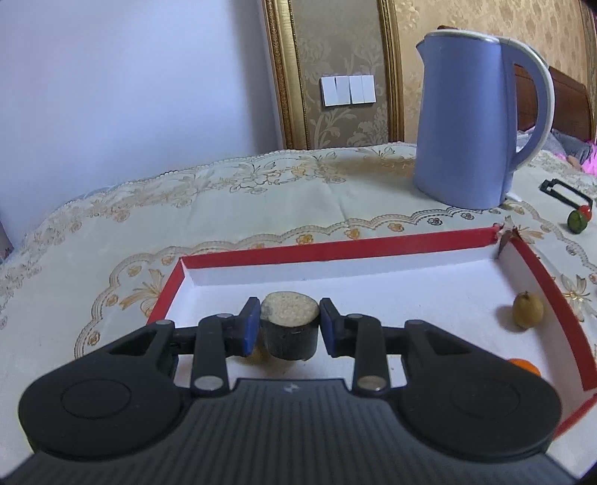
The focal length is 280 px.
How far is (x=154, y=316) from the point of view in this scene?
185 millimetres

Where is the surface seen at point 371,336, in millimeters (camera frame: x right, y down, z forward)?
(27, 34, 86)

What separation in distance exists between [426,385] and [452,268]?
20.4 cm

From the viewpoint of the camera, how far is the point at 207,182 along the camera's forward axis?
473mm

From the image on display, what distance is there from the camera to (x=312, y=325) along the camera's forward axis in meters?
0.136

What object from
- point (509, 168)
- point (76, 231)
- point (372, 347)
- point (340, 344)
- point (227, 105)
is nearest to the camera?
point (372, 347)

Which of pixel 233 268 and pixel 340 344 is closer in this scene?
pixel 340 344

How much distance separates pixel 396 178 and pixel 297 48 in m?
0.506

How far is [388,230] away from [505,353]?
0.181 metres

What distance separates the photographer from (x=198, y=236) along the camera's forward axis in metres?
0.328

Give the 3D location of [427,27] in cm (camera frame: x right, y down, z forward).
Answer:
(48.3, -73.8, 68.6)

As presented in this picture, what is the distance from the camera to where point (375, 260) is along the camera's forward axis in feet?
0.753

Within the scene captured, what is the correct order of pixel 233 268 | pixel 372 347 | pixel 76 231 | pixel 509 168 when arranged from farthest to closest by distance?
pixel 76 231, pixel 509 168, pixel 233 268, pixel 372 347

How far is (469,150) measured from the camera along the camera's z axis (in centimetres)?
27.3

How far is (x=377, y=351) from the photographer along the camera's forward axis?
7.5 centimetres

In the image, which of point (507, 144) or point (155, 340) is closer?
point (155, 340)

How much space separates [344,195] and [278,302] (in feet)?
0.829

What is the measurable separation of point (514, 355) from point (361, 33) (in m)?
0.846

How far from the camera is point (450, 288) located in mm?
205

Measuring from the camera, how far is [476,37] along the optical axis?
0.658ft

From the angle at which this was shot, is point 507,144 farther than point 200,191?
No

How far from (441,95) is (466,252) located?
0.633 feet

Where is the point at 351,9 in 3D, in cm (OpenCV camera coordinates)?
(17.4, -65.6, 59.3)
